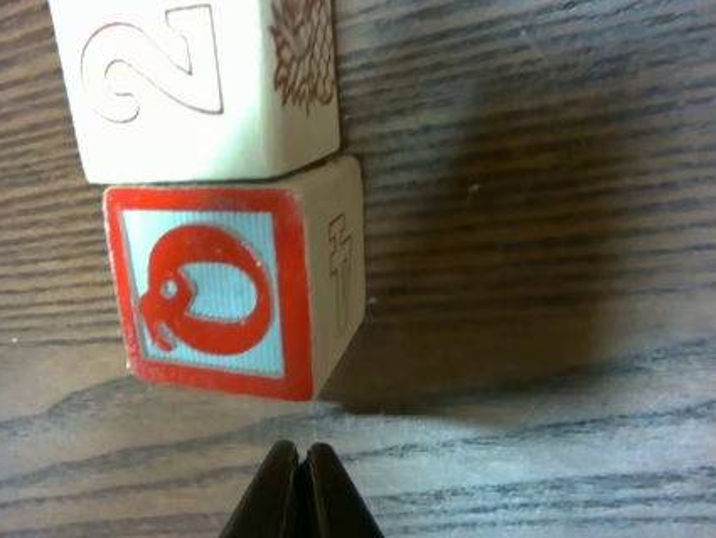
At what distance from the camera does the surface at (213, 319) appear (mm)?
It's roughly 73mm from the lens.
Need to know the nearer one: the surface at (337, 506) or the surface at (694, 400).
the surface at (337, 506)
Measured from the camera, is the surface at (356, 110) farther than the surface at (176, 533)?
no
Distance of the surface at (693, 102) from the lens (mm)?
Close to 80mm.
Depth to the surface at (652, 412), please. Report lengths in mm.
95mm from the camera.
What's the spatial distance between the surface at (694, 400) and the surface at (652, 412) (mm)?
Around 6mm, point to point.
